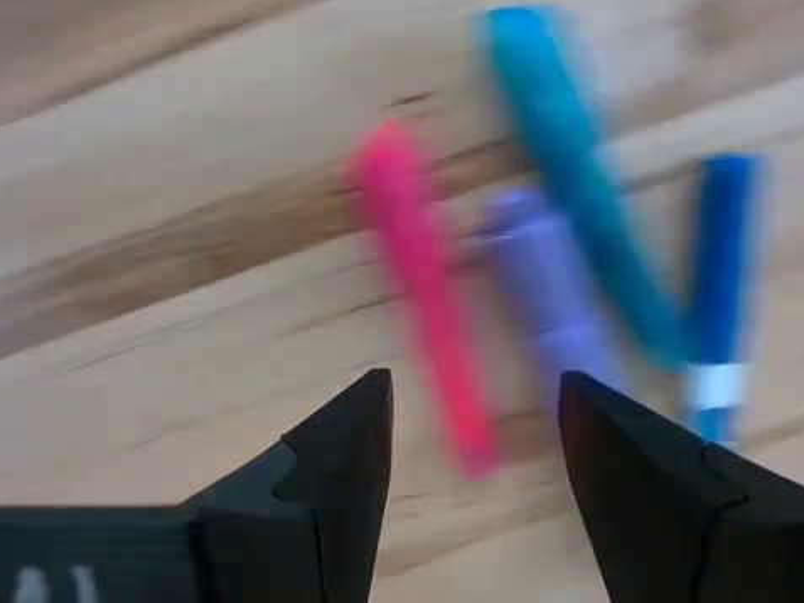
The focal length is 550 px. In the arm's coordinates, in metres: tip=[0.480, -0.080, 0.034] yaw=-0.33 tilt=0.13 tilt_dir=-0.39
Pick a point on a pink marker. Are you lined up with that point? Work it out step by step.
Pink marker: pixel (423, 292)
Where the gripper would land: (469, 358)
Error right in the picture ~ -0.010 m
Error up in the picture ~ 0.018 m
Picture right, in the arm's axes = (cos(yaw), sin(yaw)) = (cos(-0.33), sin(-0.33)) = (0.946, -0.324)
Picture up, in the arm's axes = (-sin(yaw), cos(yaw)) = (0.324, 0.946)
Move = error right * picture right + error up * picture up = -0.010 * (0.946, -0.324) + 0.018 * (0.324, 0.946) = (-0.004, 0.020) m
Target = tip + move = (0.480, -0.080) + (-0.004, 0.020) = (0.476, -0.060) m
Distance to move = sqrt((-0.004)**2 + 0.020**2) = 0.02040 m
Lined up (within 0.02 m)? 0.02040 >= 0.02, so no
